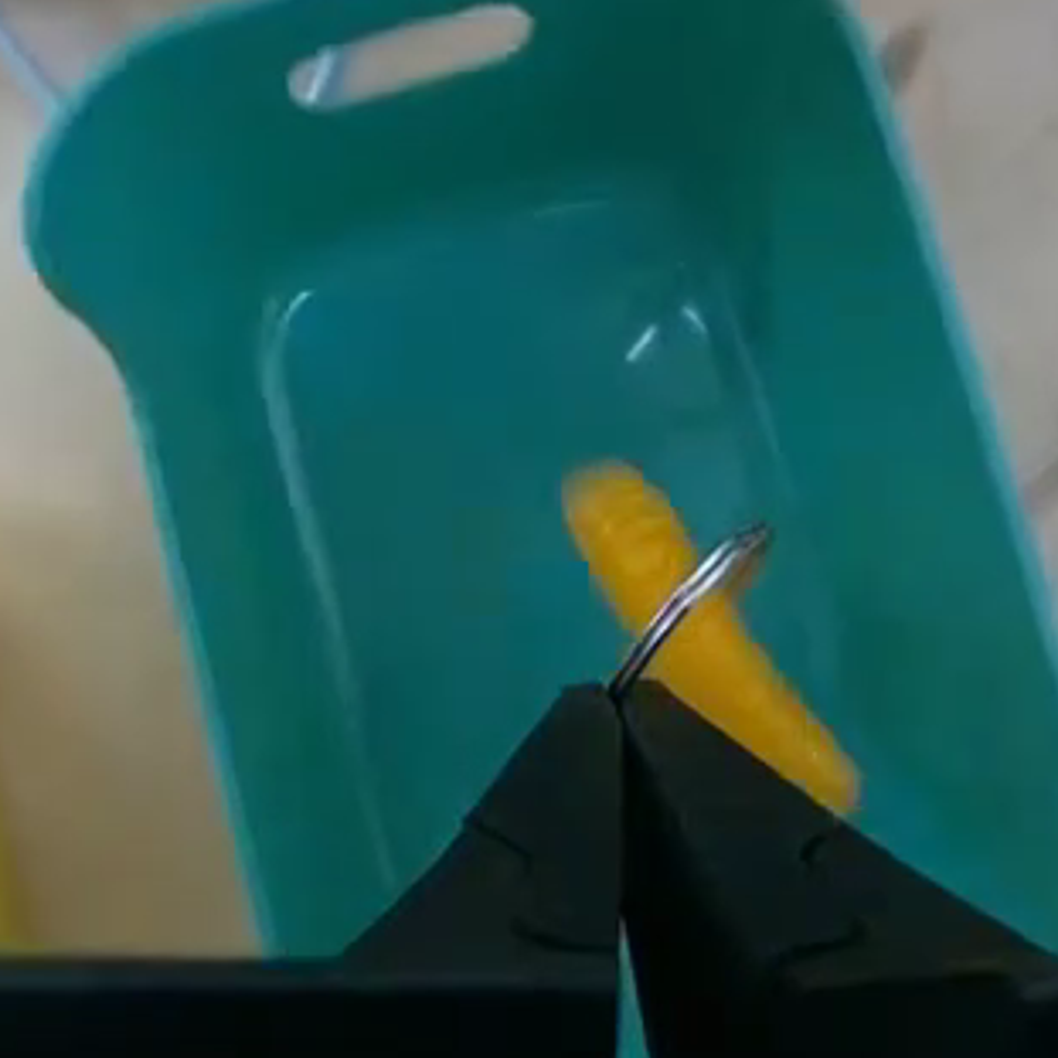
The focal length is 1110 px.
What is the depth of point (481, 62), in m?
0.154
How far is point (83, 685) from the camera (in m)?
0.187
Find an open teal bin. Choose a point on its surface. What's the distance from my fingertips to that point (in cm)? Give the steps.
Where the fingertips would meet: at (618, 723), depth ≈ 11.0 cm
Open teal bin: at (542, 420), depth ≈ 18.4 cm
Ahead = object depth - fingertip depth = 18.4 - 11.0 = 7.4 cm
Right of the fingertips ≈ -0.6 cm
Down from the fingertips ≈ -3.8 cm
Total distance = √(ahead² + right² + down²) = √(7.4² + (-0.6)² + (-3.8)²) = 8.3 cm
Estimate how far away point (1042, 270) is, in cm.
18.4
